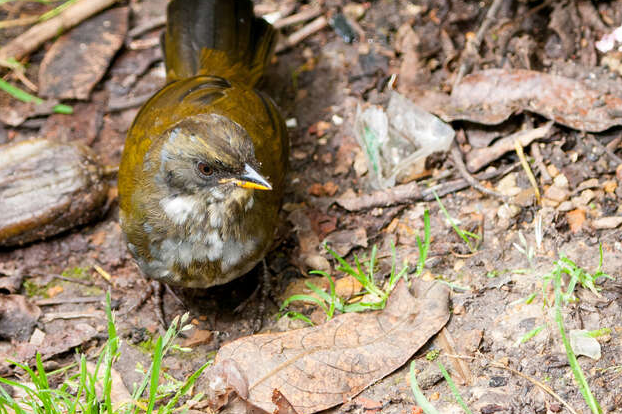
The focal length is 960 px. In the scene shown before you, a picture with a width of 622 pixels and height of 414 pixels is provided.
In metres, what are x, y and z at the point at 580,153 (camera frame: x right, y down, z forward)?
(1.30, -0.26, 4.56)

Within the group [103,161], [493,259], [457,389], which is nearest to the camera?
[457,389]

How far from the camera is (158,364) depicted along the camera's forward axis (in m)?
3.68

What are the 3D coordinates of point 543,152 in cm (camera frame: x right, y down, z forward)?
(113, -27, 462)

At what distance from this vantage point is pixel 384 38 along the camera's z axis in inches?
216

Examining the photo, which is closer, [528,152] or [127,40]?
[528,152]

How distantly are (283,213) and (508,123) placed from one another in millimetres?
1239

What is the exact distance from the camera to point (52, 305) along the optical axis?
15.4 feet

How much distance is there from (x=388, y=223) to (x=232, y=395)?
1288 millimetres

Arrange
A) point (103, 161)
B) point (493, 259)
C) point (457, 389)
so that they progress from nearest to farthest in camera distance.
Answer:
point (457, 389) < point (493, 259) < point (103, 161)

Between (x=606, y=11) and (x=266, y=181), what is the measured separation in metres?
2.06

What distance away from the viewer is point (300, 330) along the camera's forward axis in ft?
13.2

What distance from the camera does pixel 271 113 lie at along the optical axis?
15.9 feet

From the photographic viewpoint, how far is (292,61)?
562 cm

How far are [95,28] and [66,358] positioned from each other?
7.72 ft

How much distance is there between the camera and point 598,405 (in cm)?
331

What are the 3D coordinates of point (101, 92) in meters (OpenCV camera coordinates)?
(-1.22, -0.67, 5.73)

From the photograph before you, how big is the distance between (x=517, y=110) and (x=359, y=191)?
898 millimetres

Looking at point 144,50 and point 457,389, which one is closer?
point 457,389

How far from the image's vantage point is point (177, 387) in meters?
4.11

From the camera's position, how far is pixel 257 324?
14.7 ft

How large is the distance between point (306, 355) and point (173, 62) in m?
2.10

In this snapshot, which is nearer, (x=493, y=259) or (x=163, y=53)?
(x=493, y=259)
